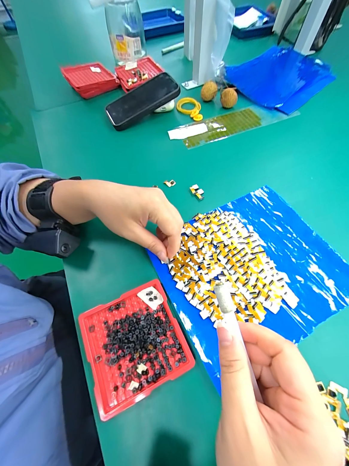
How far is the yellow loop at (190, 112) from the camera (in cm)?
41.0
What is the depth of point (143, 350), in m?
0.199
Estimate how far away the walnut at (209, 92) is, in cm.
42.1
